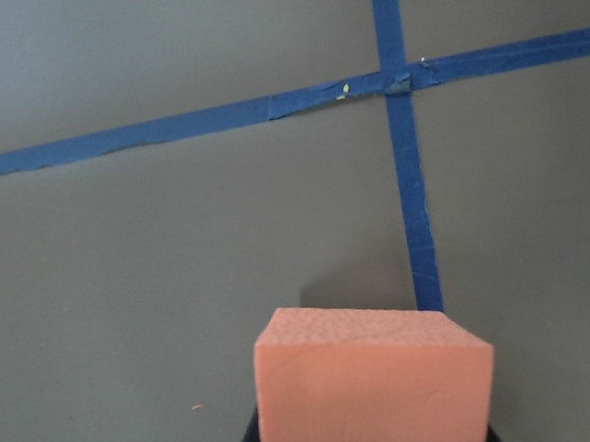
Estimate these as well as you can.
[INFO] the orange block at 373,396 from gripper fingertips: 0.05 m
